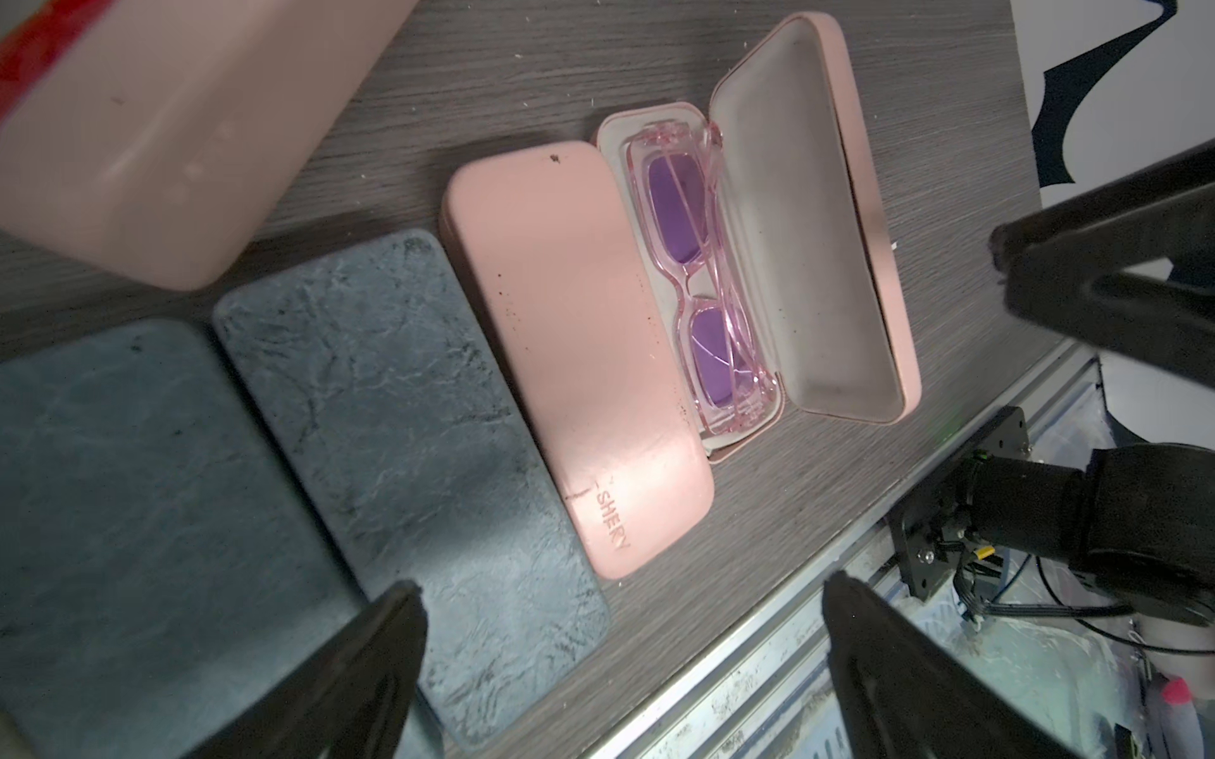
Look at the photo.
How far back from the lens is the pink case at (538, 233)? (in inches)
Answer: Looks like 6 inches.
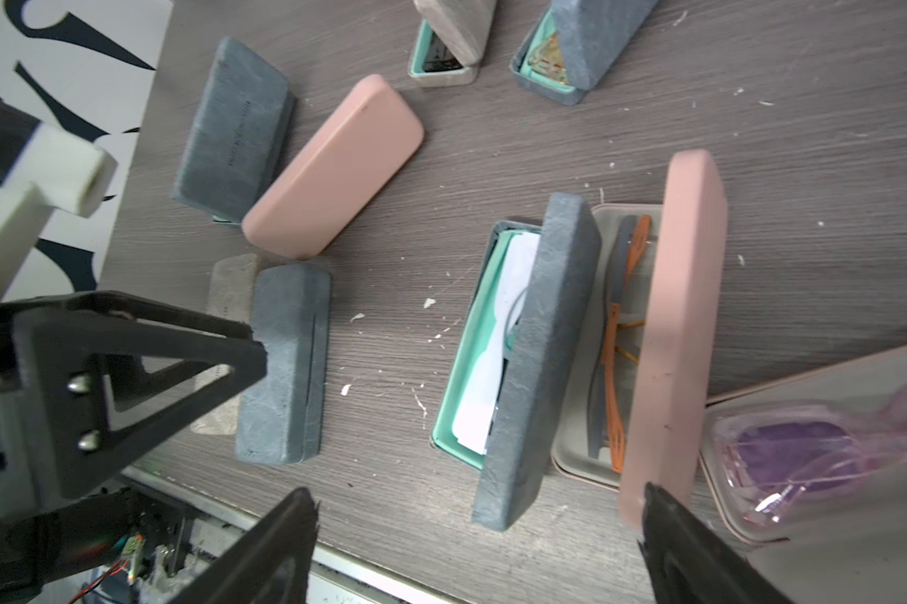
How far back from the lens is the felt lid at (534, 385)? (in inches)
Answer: Looks like 7 inches.
